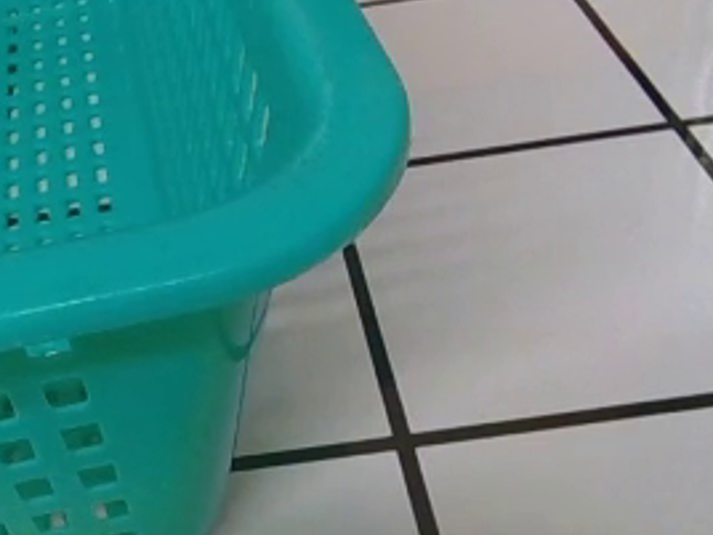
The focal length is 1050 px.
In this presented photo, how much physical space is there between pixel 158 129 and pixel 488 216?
0.308 ft

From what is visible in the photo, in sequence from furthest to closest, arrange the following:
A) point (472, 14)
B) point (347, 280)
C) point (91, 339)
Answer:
1. point (472, 14)
2. point (347, 280)
3. point (91, 339)

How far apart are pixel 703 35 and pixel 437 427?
187mm

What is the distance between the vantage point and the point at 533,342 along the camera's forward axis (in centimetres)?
25.4

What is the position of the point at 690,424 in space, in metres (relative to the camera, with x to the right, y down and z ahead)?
(0.068, 0.033, 0.234)

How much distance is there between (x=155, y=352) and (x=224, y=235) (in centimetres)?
3.0

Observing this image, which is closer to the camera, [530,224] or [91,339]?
[91,339]

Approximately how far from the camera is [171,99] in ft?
0.887

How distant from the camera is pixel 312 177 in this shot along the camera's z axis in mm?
126

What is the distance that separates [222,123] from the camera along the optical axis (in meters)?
0.203

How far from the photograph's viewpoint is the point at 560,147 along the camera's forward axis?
0.312 metres

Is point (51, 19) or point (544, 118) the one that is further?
point (51, 19)

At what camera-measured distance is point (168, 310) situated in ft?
0.381

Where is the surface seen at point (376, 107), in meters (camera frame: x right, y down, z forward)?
(0.002, -0.020, 0.137)

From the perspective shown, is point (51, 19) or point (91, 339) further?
point (51, 19)

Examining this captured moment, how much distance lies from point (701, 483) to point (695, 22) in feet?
0.626

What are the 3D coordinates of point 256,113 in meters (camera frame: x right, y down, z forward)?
(-0.017, -0.025, 0.172)

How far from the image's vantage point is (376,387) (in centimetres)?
24.3

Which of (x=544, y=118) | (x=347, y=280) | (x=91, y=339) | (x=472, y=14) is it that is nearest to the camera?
(x=91, y=339)

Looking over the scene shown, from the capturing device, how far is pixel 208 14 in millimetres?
215

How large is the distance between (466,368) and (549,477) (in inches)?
1.33

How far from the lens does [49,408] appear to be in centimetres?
14.5

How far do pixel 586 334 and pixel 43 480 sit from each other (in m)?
0.136
